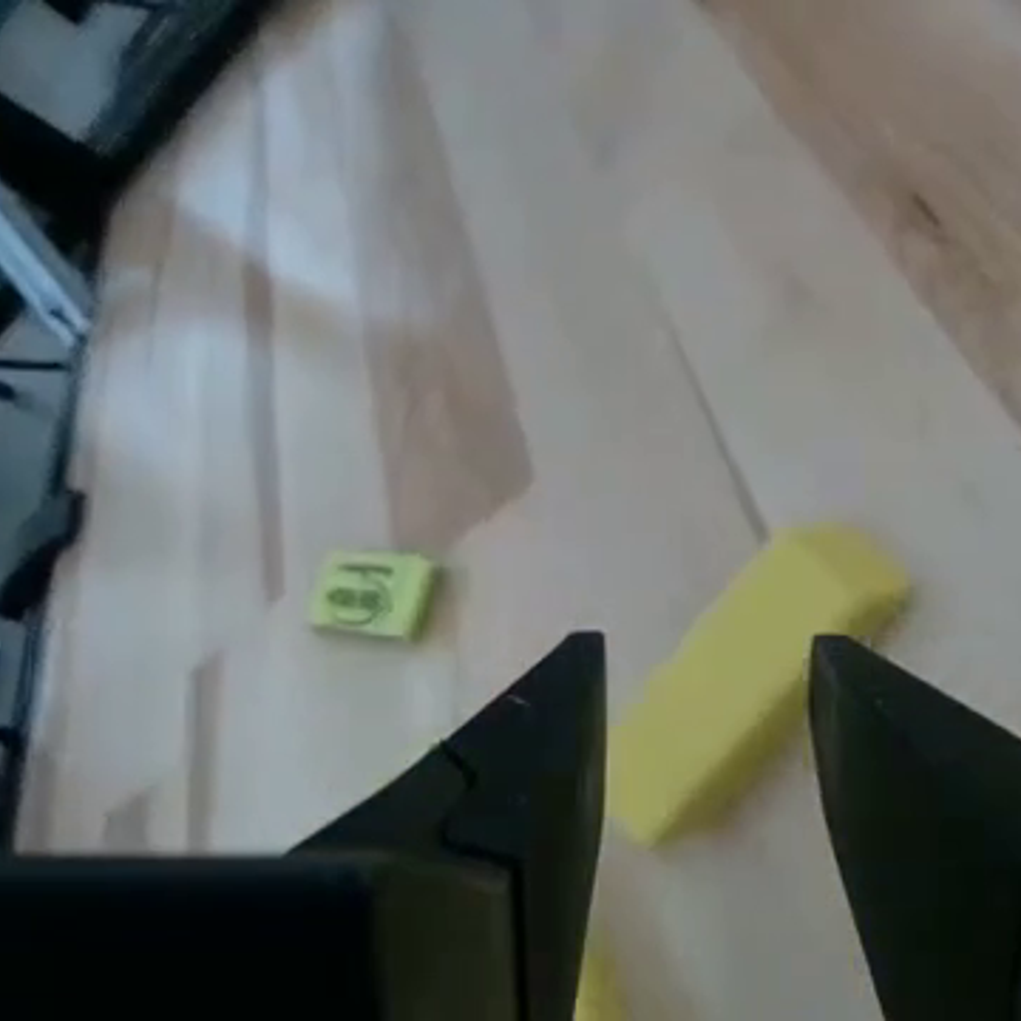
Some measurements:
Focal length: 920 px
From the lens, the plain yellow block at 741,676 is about 14.3 cm away.
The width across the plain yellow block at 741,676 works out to 2.2 cm.
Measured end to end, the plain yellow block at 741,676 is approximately 6.2 cm.
